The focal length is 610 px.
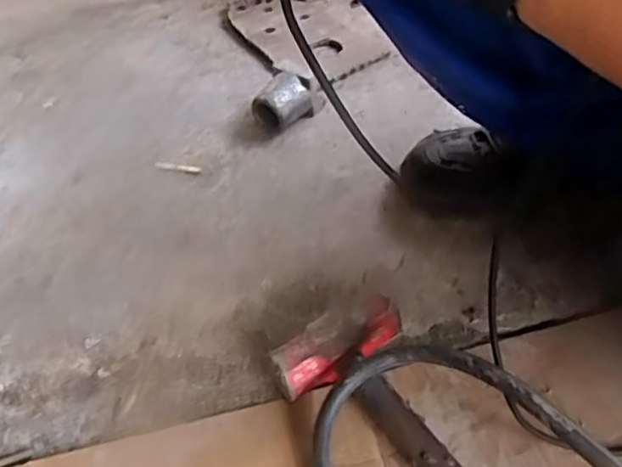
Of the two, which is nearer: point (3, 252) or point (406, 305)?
point (406, 305)

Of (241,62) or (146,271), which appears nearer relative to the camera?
(146,271)

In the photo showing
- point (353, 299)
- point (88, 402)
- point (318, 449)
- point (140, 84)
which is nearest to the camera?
point (318, 449)

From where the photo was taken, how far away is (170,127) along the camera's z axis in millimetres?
726

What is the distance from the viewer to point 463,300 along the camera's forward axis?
53.0cm

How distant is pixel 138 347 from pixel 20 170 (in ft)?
0.983

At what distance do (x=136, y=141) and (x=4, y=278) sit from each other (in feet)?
0.720

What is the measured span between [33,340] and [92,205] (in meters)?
0.167

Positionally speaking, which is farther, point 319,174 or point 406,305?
point 319,174

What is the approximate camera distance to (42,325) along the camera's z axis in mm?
537

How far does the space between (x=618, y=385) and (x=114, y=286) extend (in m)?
0.431

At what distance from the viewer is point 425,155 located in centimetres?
59.0

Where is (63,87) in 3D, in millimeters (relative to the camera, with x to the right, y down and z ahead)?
(-321, -189, 788)

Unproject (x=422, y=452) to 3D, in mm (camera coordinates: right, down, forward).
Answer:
(75, 149, 411)

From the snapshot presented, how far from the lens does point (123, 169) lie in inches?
26.60

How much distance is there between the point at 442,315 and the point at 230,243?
0.699 feet

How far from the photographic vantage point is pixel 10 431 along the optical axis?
0.471m

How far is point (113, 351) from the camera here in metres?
0.514

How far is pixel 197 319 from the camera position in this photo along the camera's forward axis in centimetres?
53.1

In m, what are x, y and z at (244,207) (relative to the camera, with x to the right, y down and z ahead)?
(-0.068, -0.027, 0.625)

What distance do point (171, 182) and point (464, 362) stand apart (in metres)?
0.382

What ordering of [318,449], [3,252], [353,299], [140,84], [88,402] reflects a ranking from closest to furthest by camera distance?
[318,449] → [88,402] → [353,299] → [3,252] → [140,84]

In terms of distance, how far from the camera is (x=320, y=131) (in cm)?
70.1
